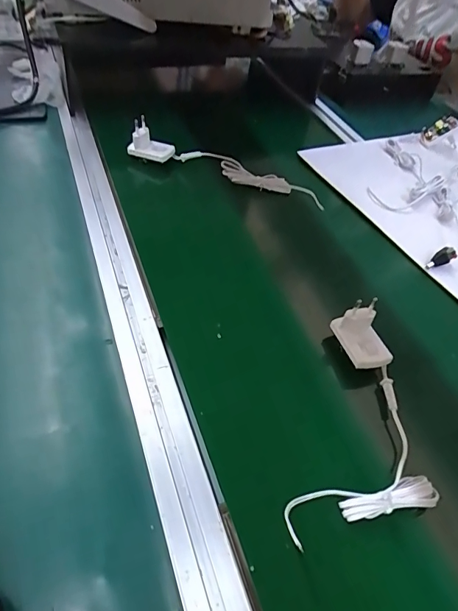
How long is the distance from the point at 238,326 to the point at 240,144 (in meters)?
0.378

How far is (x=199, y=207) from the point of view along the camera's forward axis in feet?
2.257

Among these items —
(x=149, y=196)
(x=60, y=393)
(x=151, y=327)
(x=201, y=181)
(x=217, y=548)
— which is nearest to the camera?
(x=217, y=548)

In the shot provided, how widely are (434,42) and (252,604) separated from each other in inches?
46.23

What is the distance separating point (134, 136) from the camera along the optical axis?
23.48 inches

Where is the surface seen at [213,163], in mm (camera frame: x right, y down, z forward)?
(-22, -201, 604)

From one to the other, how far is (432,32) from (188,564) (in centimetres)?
121.7

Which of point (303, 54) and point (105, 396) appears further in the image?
point (303, 54)

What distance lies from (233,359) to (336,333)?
1.245 ft

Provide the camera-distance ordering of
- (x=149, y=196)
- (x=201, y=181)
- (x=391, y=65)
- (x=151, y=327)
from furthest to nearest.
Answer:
1. (x=391, y=65)
2. (x=149, y=196)
3. (x=201, y=181)
4. (x=151, y=327)

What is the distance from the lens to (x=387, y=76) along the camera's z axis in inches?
34.38

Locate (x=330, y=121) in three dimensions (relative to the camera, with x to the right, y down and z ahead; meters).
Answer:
(0.212, -0.385, 0.891)

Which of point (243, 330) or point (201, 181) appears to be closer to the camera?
point (201, 181)

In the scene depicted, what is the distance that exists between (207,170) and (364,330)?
1.119ft

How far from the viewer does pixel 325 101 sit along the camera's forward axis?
85.1 centimetres

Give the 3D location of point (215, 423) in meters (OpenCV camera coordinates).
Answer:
(-0.026, 0.229, 0.826)

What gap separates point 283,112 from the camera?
85.0 cm

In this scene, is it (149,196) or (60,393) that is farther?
(149,196)

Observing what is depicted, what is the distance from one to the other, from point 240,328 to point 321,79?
498 mm

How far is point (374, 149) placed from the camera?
730mm

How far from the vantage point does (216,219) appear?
68.5 cm

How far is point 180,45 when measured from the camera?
31.92 inches

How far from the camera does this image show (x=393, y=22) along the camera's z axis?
43.41 inches
